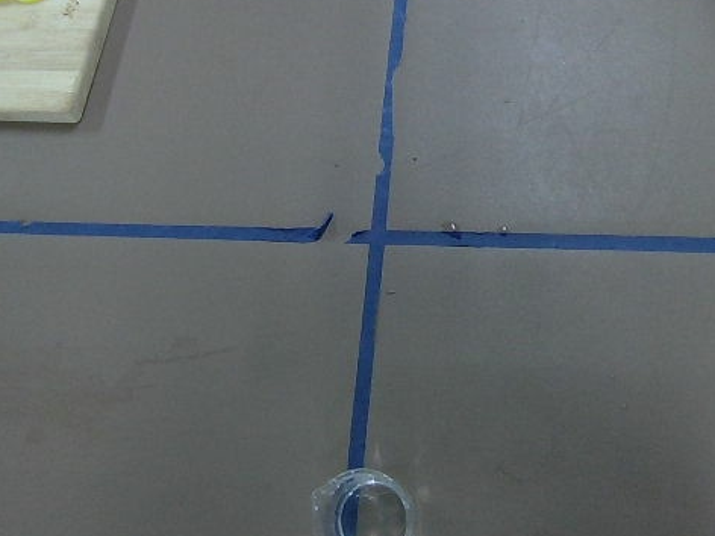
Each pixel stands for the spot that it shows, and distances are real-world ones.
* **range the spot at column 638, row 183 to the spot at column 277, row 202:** 9 in
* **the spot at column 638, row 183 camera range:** 17 in
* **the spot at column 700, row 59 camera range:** 18 in
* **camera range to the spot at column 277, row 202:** 19 in
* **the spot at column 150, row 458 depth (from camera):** 17 in
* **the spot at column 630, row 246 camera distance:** 17 in
